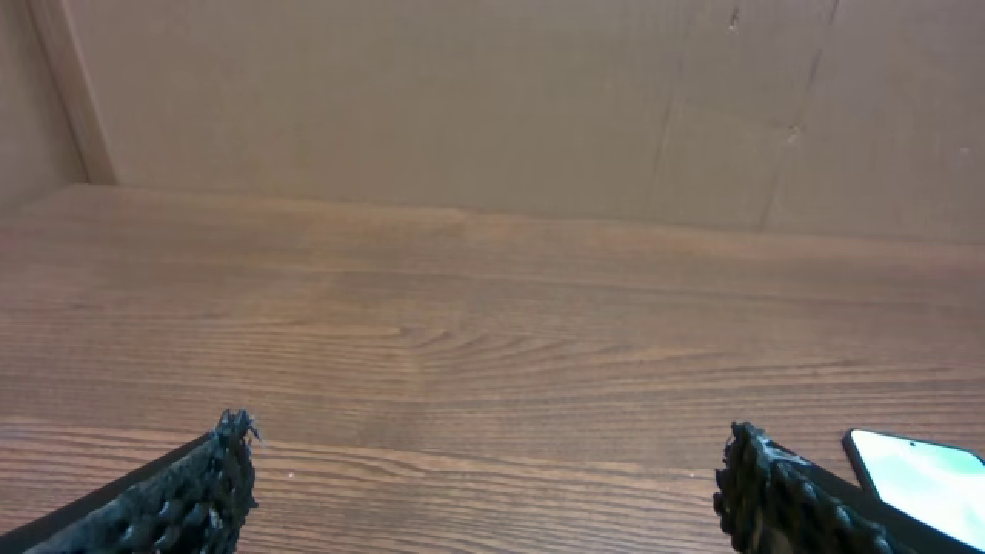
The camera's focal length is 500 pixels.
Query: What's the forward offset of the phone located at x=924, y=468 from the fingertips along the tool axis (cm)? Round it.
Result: 15 centimetres
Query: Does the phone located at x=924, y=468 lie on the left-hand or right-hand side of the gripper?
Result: Right
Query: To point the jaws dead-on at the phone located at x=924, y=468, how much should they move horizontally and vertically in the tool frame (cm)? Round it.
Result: Right 26 centimetres; down 16 centimetres
